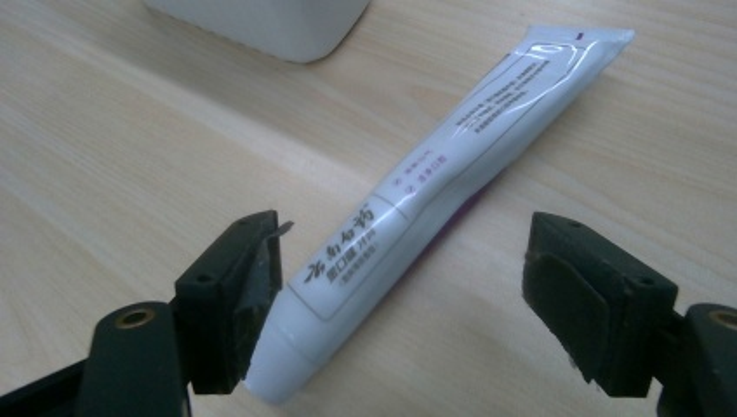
Question: So how far away from us is the white toothpaste tube at pixel (x=452, y=148) in this picture? Reply in plain English.
Answer: I'd say 14.0 cm.

Question: Checking: how far is point (x=671, y=264) from my camera right now? Reply in plain English.
Answer: Depth: 14.0 cm.

Question: Camera distance of point (x=675, y=42)? Reply in plain English.
Answer: Point (x=675, y=42) sits about 16.9 cm away.

Question: How far do you reckon point (x=675, y=42) is from the white toothpaste tube at pixel (x=452, y=148)? Reply in plain English.
Answer: Approximately 12.3 cm.

Question: Is point (x=35, y=84) nearer to the camera than point (x=694, y=299), or the other way round? Reply in plain English.
Answer: The closer one is point (x=694, y=299).

